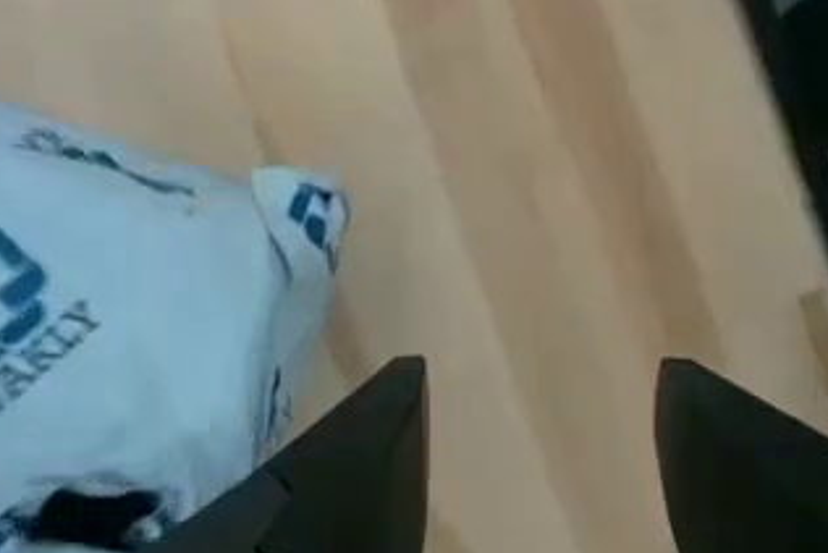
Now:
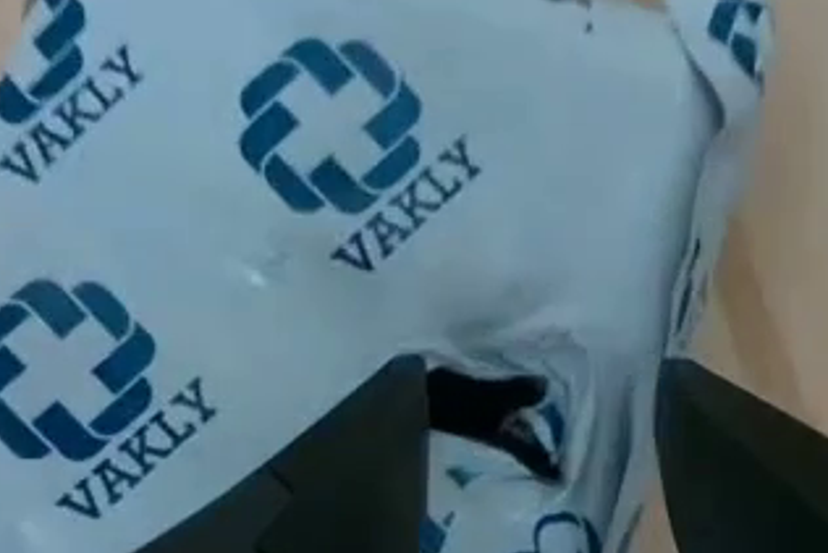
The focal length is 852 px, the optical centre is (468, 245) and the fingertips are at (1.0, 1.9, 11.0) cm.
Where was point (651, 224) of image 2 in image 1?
[241, 359]
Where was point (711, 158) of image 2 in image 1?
[283, 309]
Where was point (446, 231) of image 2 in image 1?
[68, 375]
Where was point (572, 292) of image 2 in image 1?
[177, 419]
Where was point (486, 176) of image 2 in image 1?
[103, 330]
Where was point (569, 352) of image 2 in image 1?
[176, 468]
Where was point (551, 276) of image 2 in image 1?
[159, 406]
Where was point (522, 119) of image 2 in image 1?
[134, 283]
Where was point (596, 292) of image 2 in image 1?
[197, 418]
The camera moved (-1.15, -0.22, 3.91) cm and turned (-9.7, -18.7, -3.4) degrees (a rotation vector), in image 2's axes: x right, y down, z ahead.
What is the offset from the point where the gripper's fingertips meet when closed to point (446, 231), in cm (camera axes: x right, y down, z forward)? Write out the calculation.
In image 1: (68, 375)
Lens distortion: too large to triangulate
Estimated depth: about 12.3 cm
Right of the camera = (x - centre x) * depth / focal length = (446 - 468) * 12.3 / 852 = -0.3 cm
Down from the camera = (y - centre y) * depth / focal length = (231 - 245) * 12.3 / 852 = -0.2 cm
From the fingertips = (right, down, depth) - fingertips = (-0.3, -0.2, 12.3) - (1.0, 1.9, 11.0) = (-1.3, -2.1, 1.3) cm
If I closed now, would that point be between the fingertips? no
